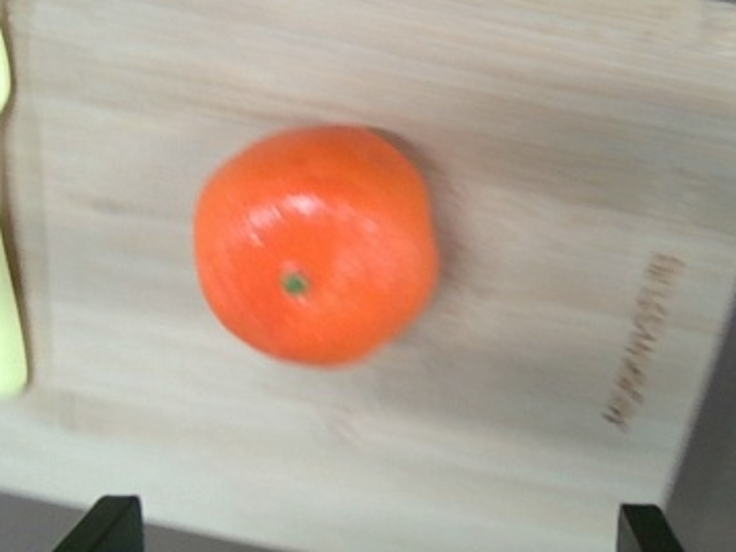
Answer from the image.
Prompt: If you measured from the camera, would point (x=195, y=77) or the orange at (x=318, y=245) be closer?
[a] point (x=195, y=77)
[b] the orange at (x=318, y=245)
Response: b

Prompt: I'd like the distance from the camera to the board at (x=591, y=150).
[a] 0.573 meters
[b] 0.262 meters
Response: b

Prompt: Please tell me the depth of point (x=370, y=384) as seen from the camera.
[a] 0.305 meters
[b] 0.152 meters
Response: a

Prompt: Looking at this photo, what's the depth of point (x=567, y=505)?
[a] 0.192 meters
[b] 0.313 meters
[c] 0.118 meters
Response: b

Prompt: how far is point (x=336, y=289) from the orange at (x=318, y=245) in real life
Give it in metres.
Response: 0.014 meters

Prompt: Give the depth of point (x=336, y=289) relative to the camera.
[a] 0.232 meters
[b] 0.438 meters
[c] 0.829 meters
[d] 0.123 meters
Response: a

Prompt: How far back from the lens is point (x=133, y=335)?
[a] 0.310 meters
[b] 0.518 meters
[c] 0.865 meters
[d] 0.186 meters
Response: a

